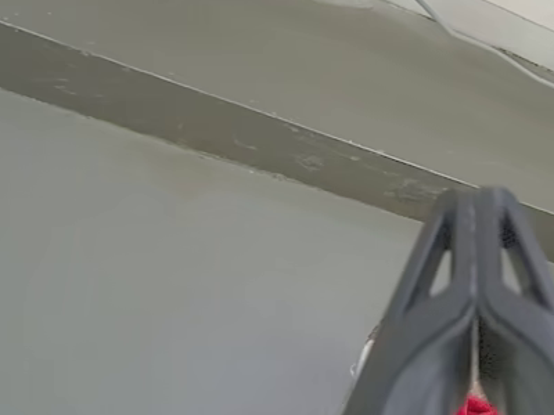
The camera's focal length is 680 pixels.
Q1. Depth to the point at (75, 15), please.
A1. 71.5 centimeters, roughly.

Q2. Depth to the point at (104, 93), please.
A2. 71.3 centimeters, roughly.

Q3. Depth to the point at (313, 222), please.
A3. 72.6 centimeters, roughly.

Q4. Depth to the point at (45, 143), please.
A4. 70.1 centimeters, roughly.

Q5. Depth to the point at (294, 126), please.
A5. 70.7 centimeters, roughly.

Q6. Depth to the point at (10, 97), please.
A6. 72.4 centimeters, roughly.

